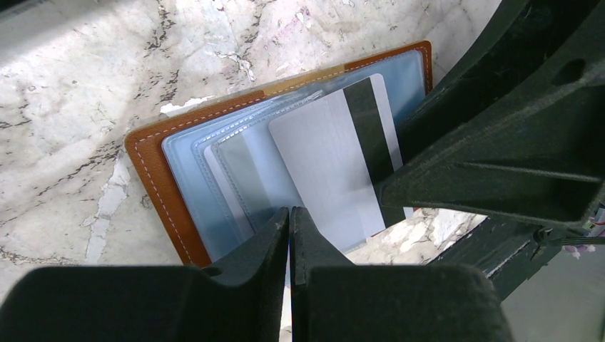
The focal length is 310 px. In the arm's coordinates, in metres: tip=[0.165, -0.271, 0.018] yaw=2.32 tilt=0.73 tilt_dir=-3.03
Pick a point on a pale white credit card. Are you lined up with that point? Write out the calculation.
Pale white credit card: pixel (332, 160)
Going straight down, the gripper lands at: (281, 205)
Offset right in the picture ~ 0.019 m
Offset up in the picture ~ 0.025 m
Picture right, in the arm's axes = (cos(yaw), sin(yaw)) = (cos(2.32), sin(2.32)) = (-0.681, 0.732)
Picture up, in the arm's axes = (-sin(yaw), cos(yaw)) = (-0.732, -0.681)
Move = offset right * picture right + offset up * picture up = 0.019 * (-0.681, 0.732) + 0.025 * (-0.732, -0.681) = (-0.031, -0.003) m
Goal = tip + move = (0.165, -0.271) + (-0.031, -0.003) = (0.134, -0.274) m
Length of the move = sqrt((-0.031)**2 + (-0.003)**2) = 0.031 m
Lined up (within 0.02 m)? 0.031 >= 0.02, so no
